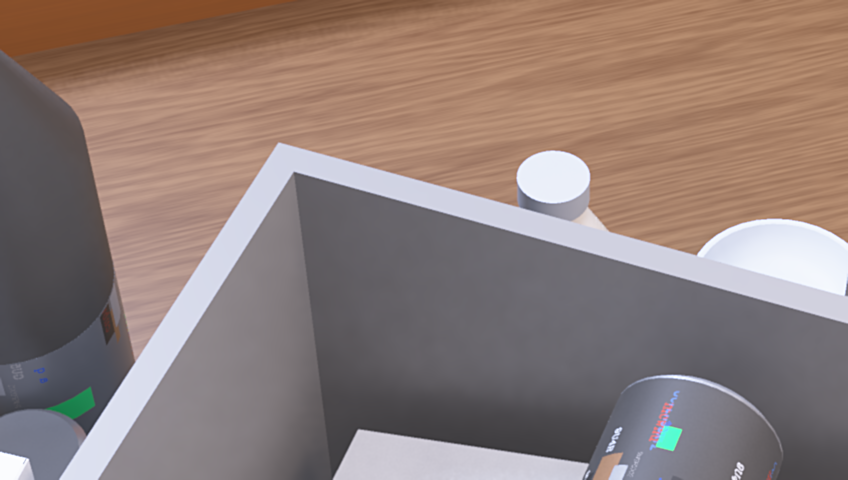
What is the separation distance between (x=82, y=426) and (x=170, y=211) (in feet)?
0.810

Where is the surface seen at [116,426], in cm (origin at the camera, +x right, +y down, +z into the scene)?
(-11.0, 6.7, 76.6)

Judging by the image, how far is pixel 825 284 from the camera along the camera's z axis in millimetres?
1083

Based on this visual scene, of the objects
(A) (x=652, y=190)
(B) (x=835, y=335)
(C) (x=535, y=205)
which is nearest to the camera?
(B) (x=835, y=335)

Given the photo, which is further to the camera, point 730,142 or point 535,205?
point 730,142

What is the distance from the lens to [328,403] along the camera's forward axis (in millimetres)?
955

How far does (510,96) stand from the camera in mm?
1193

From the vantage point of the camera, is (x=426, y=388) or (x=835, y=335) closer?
(x=835, y=335)

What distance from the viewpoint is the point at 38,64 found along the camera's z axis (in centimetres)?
122.8

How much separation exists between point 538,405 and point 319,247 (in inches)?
4.45

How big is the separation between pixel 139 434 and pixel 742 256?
41.9 cm

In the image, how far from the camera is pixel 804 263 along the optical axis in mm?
1091

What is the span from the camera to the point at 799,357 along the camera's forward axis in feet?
2.650

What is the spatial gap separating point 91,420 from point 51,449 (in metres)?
0.051

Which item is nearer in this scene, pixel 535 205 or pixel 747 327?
pixel 747 327

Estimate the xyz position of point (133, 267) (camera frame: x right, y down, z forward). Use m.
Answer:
(-0.151, 0.014, 1.118)

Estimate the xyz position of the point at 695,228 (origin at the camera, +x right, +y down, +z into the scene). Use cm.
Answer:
(14.2, -0.6, 111.9)

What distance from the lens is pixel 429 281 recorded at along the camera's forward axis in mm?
865

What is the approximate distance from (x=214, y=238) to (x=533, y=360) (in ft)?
0.993

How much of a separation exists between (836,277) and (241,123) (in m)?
0.337

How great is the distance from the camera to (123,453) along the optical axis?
0.765 m

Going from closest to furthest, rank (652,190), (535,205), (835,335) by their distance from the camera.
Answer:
(835,335) → (535,205) → (652,190)

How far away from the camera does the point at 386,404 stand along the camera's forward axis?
93.8 centimetres
